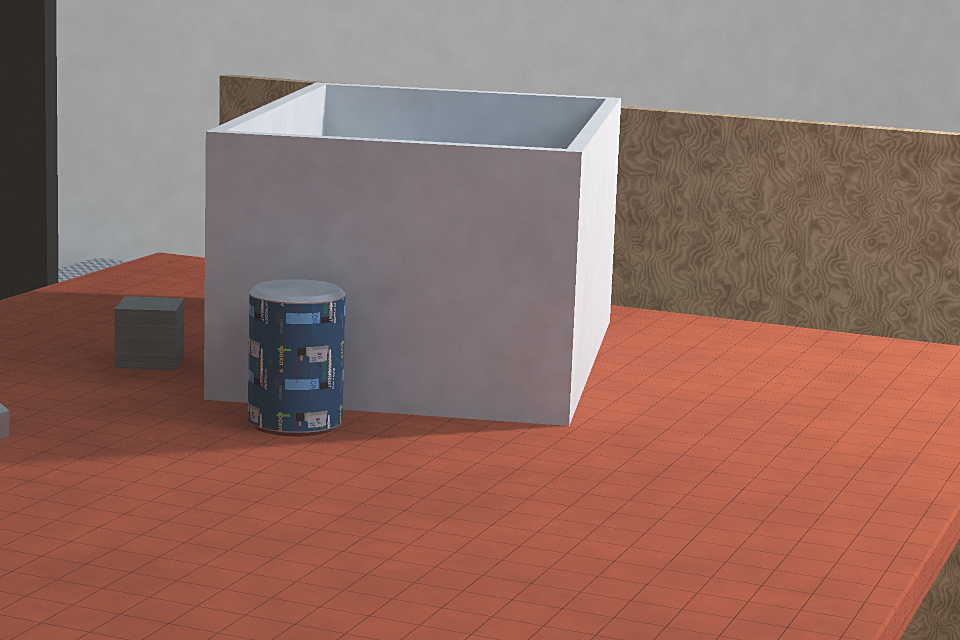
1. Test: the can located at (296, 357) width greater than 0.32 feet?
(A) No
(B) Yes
A
